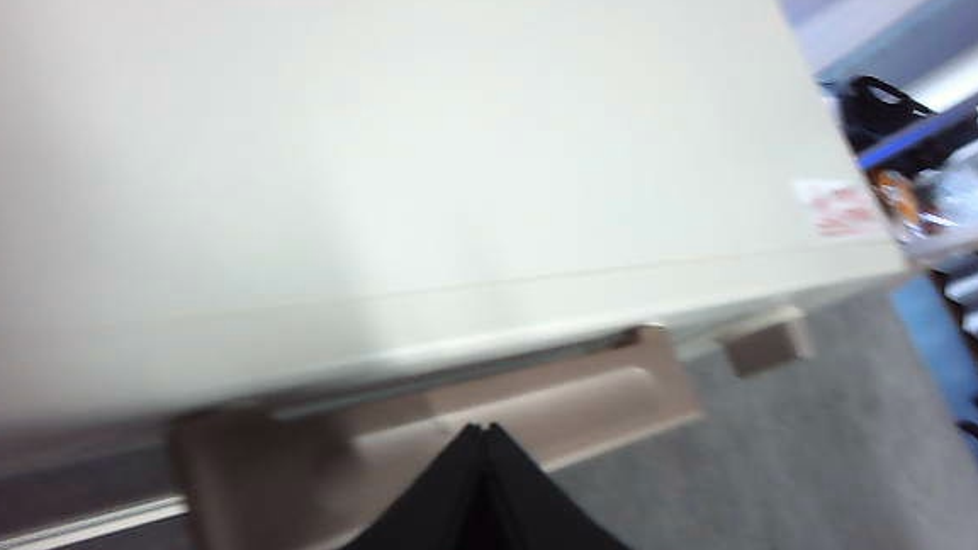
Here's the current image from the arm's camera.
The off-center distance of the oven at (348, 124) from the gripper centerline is twenty-eight millimetres to the left.
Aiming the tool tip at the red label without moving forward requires one hundred twenty-five millimetres to the right and three millimetres up.
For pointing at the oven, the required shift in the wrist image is up.
